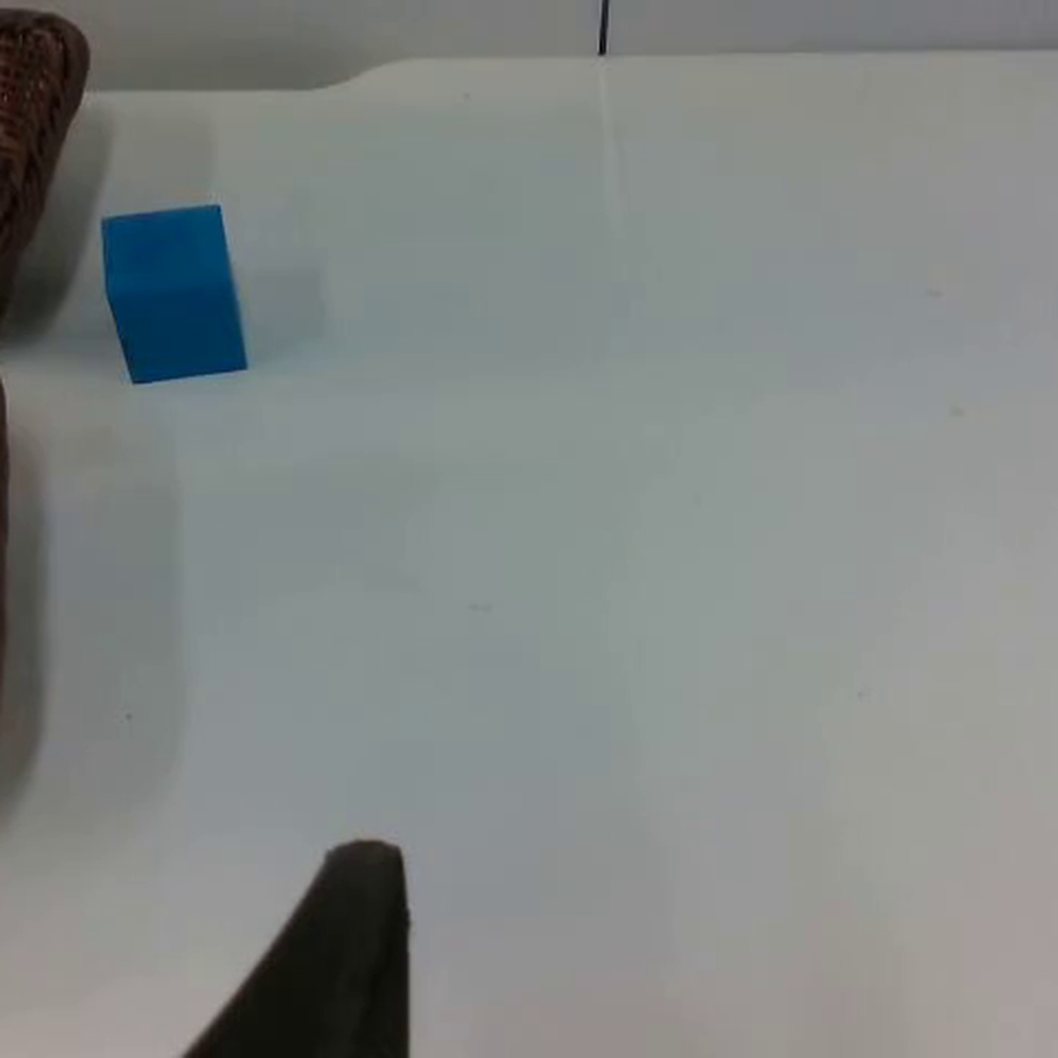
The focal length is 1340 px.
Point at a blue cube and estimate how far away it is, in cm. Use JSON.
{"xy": [177, 294], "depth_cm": 53.0}
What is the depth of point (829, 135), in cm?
67.3
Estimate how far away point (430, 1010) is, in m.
0.390
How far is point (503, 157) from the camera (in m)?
0.665
